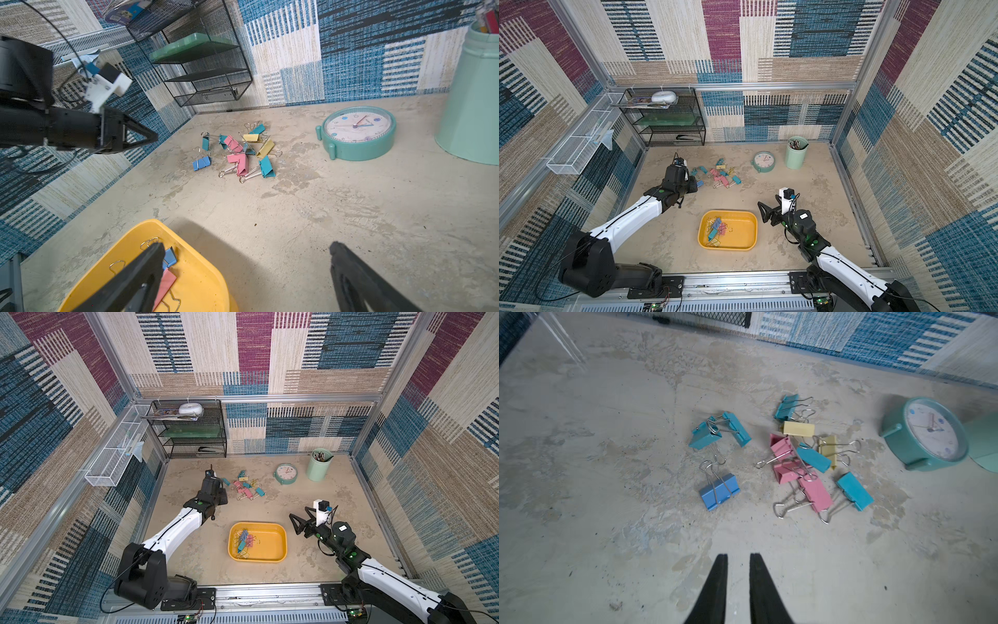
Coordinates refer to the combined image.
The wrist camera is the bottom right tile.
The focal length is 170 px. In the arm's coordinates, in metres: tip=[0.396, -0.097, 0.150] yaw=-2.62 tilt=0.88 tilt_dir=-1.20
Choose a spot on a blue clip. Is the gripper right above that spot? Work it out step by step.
Blue clip: pixel (719, 491)
Going straight down, the gripper lands at: (721, 551)
Gap right in the image ≈ -0.006 m
Gap up in the image ≈ 0.068 m
Image right, in the arm's axes = (cos(yaw), sin(yaw)) = (cos(-2.62), sin(-2.62)) = (-0.867, -0.498)
Image up, in the arm's axes = (-sin(yaw), cos(yaw)) = (0.498, -0.867)
Move = gap right * image right + gap up * image up = -0.006 * (-0.867, -0.498) + 0.068 * (0.498, -0.867) = (0.039, -0.056) m
Goal = tip + move = (0.396, -0.097) + (0.039, -0.056) = (0.435, -0.153) m
Distance to move = sqrt(0.039^2 + (-0.056)^2) = 0.068 m
Lined up (within 0.02 m)? 0.068 >= 0.02, so no
